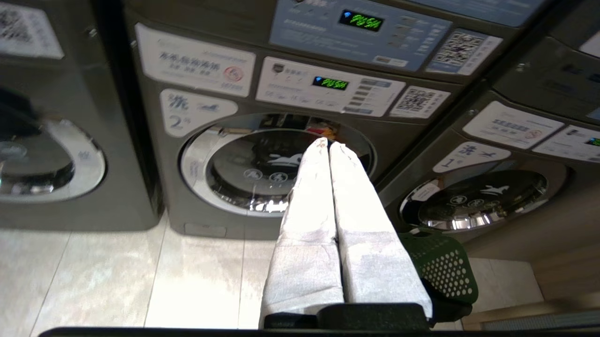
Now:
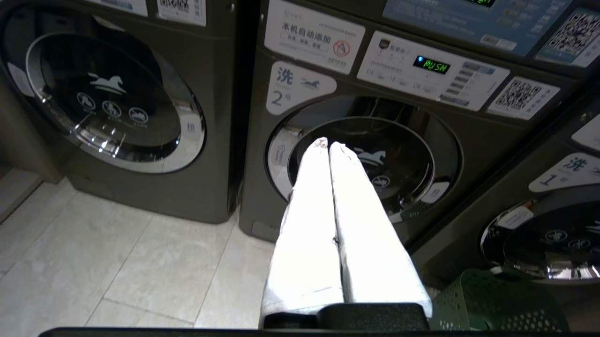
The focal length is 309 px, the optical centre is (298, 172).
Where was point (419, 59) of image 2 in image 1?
[317, 79]
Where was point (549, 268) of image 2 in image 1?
[454, 222]
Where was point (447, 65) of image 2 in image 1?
[346, 83]
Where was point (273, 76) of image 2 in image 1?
[164, 103]
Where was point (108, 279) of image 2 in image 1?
[30, 317]
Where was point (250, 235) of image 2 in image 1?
[185, 234]
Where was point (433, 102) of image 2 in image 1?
[339, 114]
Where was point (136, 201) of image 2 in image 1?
[44, 226]
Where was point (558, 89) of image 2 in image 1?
[448, 93]
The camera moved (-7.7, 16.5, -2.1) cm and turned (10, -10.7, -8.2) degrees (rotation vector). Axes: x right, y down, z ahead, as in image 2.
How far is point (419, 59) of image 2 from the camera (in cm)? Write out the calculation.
Match in image 1: (317, 79)
Lens distortion: small
With the camera's turn undone = (317, 79) rotated by (-10, 10.7, 8.2) degrees = (384, 141)
Shift in y = 141 - 59 = 82 px
Pixels from centre = 141 - 172 = -31 px
Depth = (focal length * move down - pixels from centre * move ahead) / shift = (309 * 16.5 - (-31) * (-2.1)) / 82 = (5098.5 - 65.1) / 82 = 5033.4 / 82 = 61.4 cm
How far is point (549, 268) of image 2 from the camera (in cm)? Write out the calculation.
Match in image 1: (454, 222)
Lens distortion: small
With the camera's turn undone = (454, 222) rotated by (-10, 10.7, 8.2) degrees = (532, 321)
Shift in y = 321 - 268 = 53 px
Pixels from centre = 321 - 172 = 149 px
Depth = (focal length * move down - pixels from centre * move ahead) / shift = (309 * 16.5 - 149 * (-2.1)) / 53 = (5098.5 - (-312.9)) / 53 = 5411.4 / 53 = 102.1 cm
